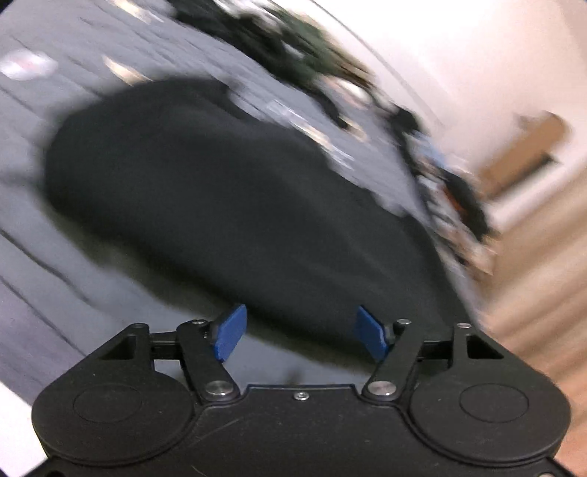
point <482, 285>/point <90, 79> closer to camera:
Point <90, 79>
point <393, 88> depth:
151.9 cm
farther object (point <423, 154> | point <251, 80>):
Point <423, 154>
farther item, point <70, 286> vs point <387, 122>:
Point <387, 122>
range point <387, 122> to point <423, 154>:
57.8 cm
